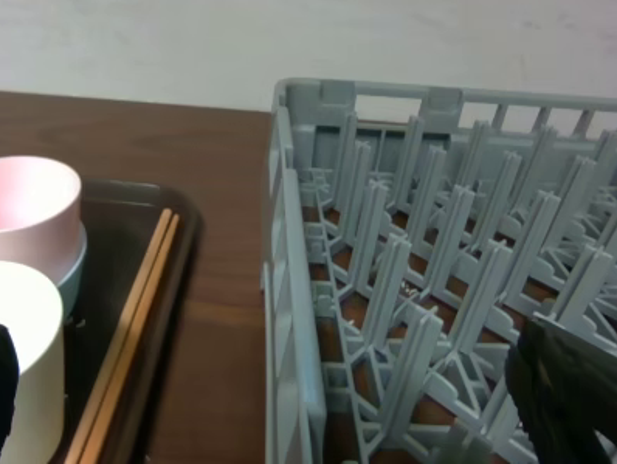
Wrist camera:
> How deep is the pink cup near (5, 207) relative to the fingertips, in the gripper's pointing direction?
0.195m
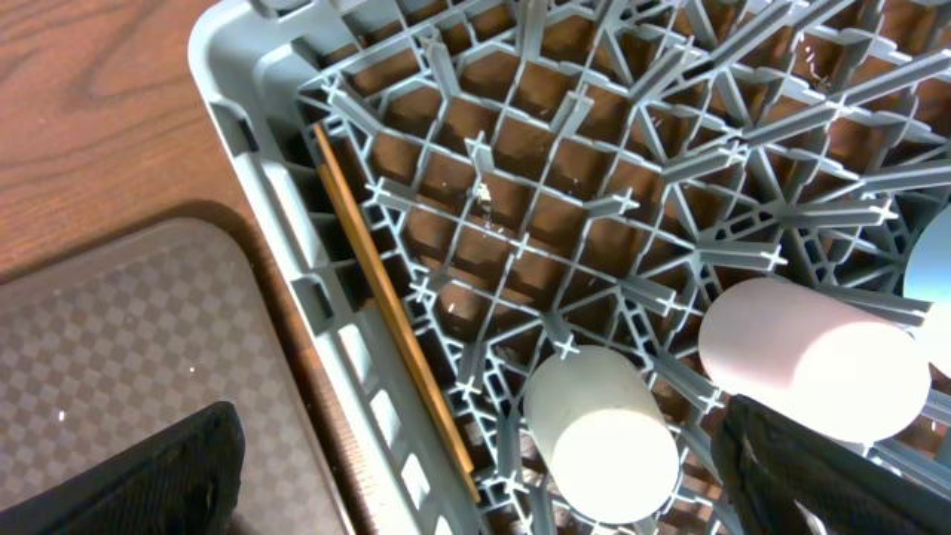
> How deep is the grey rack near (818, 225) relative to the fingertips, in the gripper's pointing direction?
0.184m
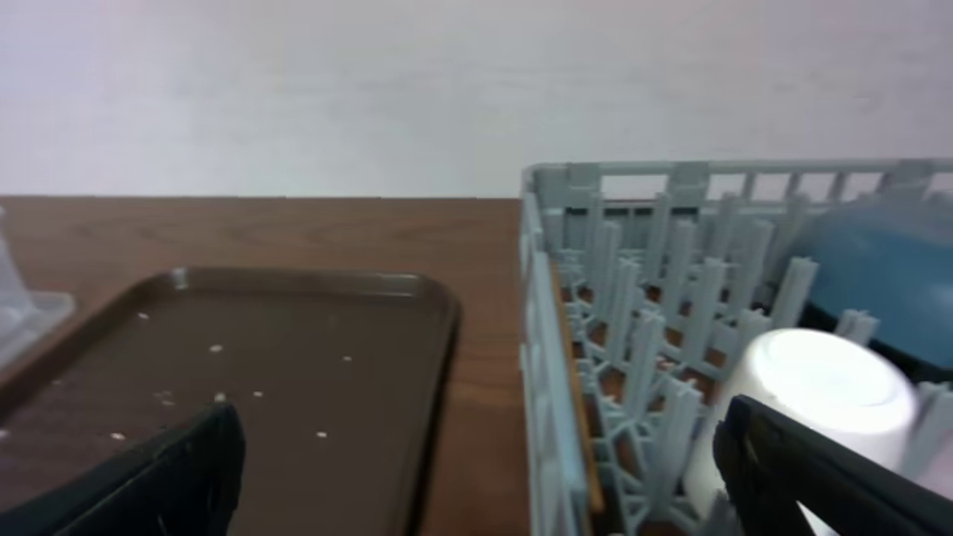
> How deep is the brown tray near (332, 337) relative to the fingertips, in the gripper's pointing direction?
0.253m
